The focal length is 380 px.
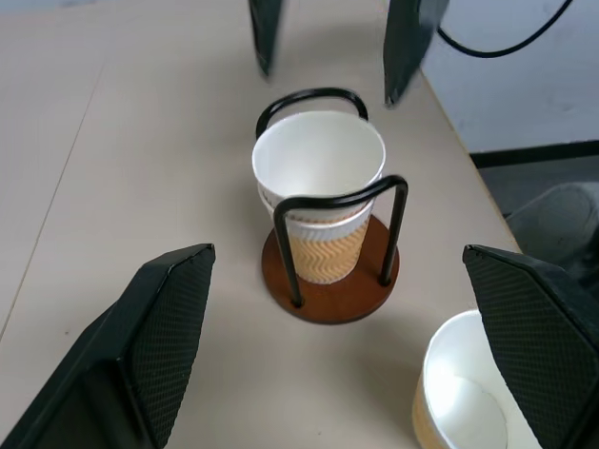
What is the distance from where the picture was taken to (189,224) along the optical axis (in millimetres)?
329

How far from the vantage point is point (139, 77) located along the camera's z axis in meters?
0.465

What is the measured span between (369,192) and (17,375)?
0.940 ft

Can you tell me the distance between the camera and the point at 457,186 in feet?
1.093

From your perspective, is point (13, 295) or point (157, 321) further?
point (13, 295)

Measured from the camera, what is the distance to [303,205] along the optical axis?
0.179m

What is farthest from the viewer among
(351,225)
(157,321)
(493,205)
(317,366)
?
(493,205)

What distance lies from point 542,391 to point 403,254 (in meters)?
0.231

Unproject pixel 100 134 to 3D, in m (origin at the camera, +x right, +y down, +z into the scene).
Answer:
(-0.220, -0.100, 0.410)

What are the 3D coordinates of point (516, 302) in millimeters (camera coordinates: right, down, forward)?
(46, 17, 78)

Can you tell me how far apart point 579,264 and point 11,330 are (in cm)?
56.7

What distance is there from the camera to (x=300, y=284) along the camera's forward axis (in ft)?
0.925

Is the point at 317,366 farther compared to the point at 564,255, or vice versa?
the point at 564,255

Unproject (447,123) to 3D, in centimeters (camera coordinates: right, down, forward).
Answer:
(15.0, -10.3, 37.9)

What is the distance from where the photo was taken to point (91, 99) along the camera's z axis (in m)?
0.448

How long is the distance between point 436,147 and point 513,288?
308 mm

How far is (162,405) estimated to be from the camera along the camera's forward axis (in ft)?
0.227

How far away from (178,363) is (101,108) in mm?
447

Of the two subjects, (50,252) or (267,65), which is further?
(50,252)

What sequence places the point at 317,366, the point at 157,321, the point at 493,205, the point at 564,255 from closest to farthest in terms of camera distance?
the point at 157,321
the point at 317,366
the point at 493,205
the point at 564,255

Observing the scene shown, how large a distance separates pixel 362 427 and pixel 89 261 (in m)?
0.256

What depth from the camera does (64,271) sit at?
1.032 ft

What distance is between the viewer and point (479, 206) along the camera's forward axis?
320mm
